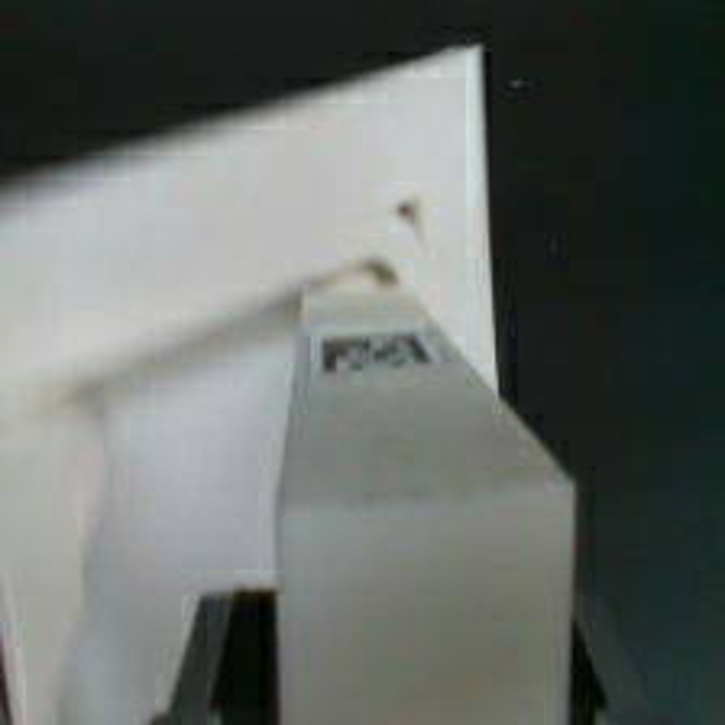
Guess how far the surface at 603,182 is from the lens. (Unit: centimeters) 18.9 cm
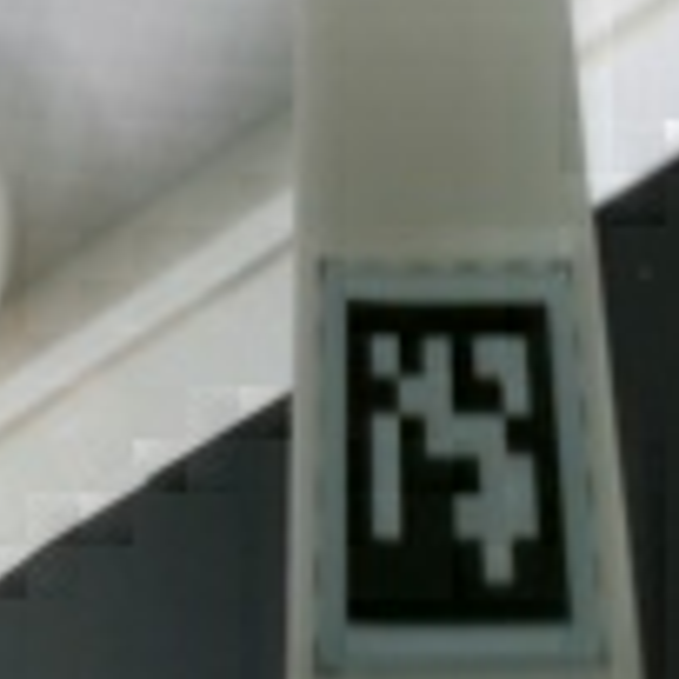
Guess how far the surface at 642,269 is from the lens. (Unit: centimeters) 27.3 cm
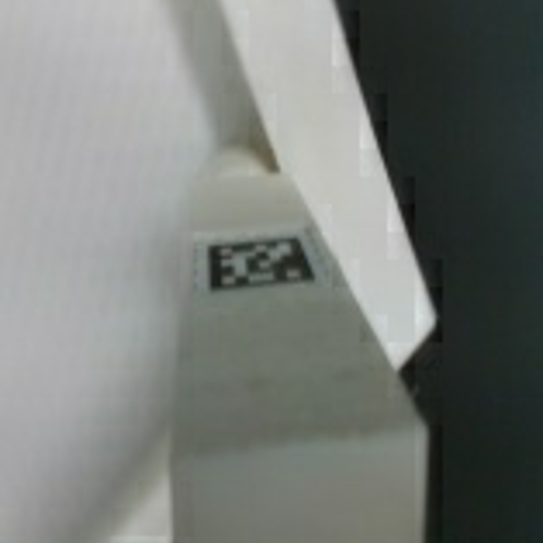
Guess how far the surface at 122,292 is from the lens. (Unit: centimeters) 19.2 cm
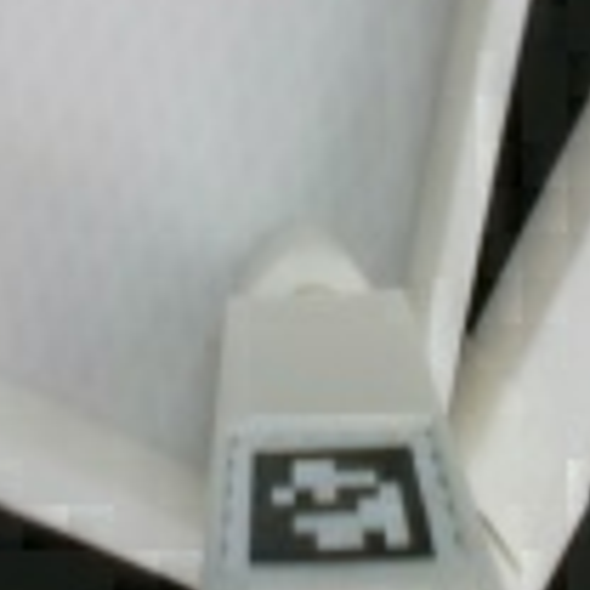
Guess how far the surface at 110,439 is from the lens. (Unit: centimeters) 19.2 cm
